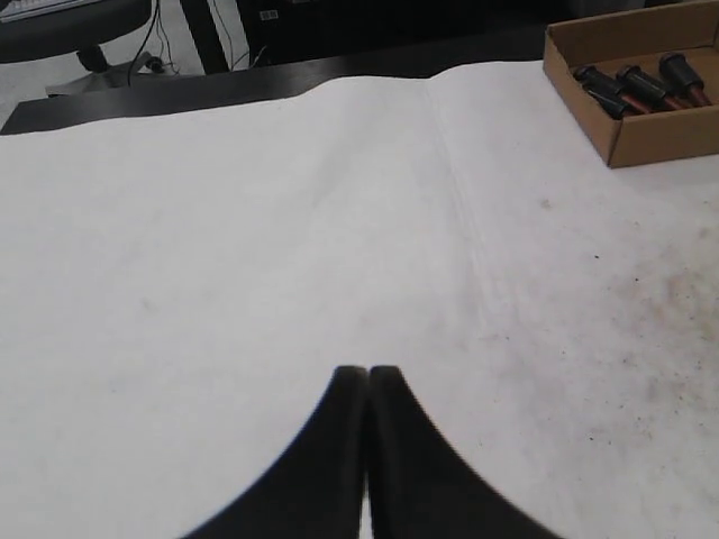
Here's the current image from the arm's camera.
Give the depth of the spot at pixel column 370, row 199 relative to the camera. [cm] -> 39.0
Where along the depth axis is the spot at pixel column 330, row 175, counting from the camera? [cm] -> 41.4
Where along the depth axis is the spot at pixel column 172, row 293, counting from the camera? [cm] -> 34.8
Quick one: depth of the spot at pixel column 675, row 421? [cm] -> 25.6
